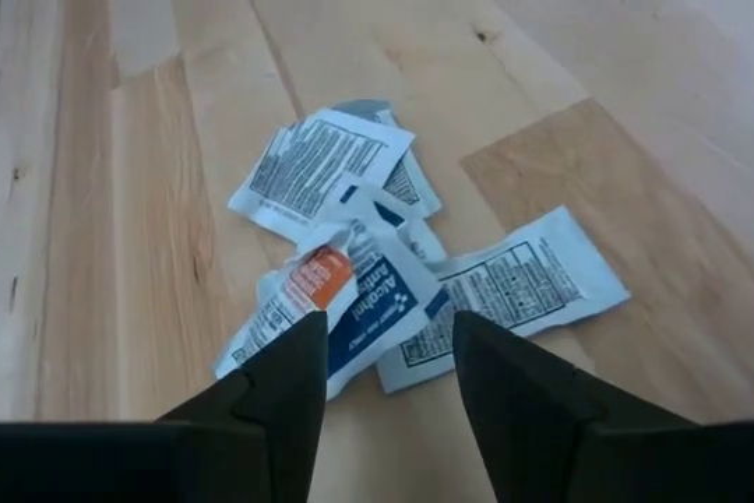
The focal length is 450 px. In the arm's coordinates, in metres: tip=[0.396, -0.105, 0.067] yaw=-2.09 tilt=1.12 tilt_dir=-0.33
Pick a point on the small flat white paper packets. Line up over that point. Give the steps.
Small flat white paper packets: pixel (391, 273)
Where the gripper would land: (401, 347)
Offset right in the picture: about 0.001 m
Offset up in the picture: about 0.018 m
Picture right, in the arm's axes = (cos(yaw), sin(yaw)) = (cos(-2.09), sin(-2.09)) = (-0.496, -0.868)
Picture up, in the arm's axes = (-sin(yaw), cos(yaw)) = (0.868, -0.496)
Move = offset right * picture right + offset up * picture up = 0.001 * (-0.496, -0.868) + 0.018 * (0.868, -0.496) = (0.015, -0.010) m
New position = tip + move = (0.396, -0.105) + (0.015, -0.010) = (0.411, -0.115) m
Distance to move = sqrt(0.015^2 + (-0.010)^2) = 0.018 m
Already lined up (within 0.02 m)? 0.018 < 0.02, so yes
